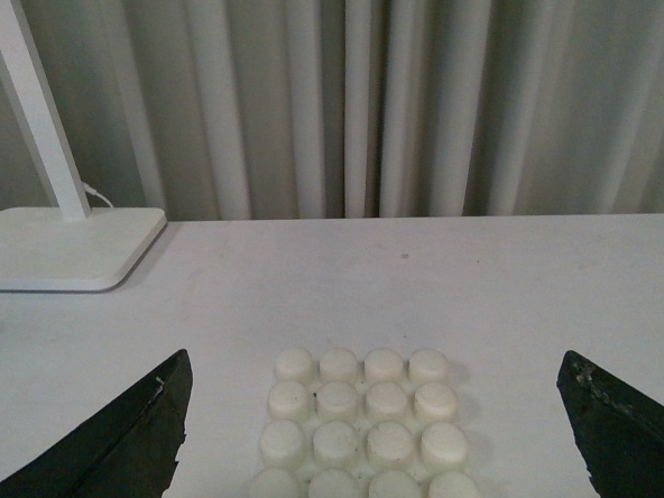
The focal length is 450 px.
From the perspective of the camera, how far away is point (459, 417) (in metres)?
0.292

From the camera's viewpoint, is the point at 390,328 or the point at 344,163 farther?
the point at 344,163

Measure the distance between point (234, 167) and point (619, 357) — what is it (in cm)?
44.1

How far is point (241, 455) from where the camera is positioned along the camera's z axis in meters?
0.269

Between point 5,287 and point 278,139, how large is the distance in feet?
1.079

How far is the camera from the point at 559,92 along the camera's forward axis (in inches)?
20.46

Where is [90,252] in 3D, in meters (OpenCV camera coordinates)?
(-0.244, 0.004, 0.447)

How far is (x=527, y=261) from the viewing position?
459mm

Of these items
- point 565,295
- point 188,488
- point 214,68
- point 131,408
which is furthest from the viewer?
point 214,68

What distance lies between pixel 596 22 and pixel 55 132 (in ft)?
1.937

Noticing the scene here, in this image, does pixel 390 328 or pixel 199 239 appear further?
pixel 199 239

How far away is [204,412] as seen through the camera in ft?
0.978

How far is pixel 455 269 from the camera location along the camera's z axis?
449mm

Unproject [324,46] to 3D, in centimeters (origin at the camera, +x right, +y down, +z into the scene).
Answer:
(-0.8, -22.4, 49.7)

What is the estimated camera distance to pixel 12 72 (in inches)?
17.28

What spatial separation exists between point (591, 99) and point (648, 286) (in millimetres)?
242

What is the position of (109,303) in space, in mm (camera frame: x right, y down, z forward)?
(-205, 50, 407)

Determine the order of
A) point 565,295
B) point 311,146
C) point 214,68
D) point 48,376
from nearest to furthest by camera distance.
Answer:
1. point 48,376
2. point 565,295
3. point 214,68
4. point 311,146

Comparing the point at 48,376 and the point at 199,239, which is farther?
the point at 199,239

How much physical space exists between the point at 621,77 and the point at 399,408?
469mm

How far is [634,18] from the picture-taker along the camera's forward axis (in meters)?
0.483

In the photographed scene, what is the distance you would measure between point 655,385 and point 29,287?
52.6cm

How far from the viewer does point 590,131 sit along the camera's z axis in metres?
0.549
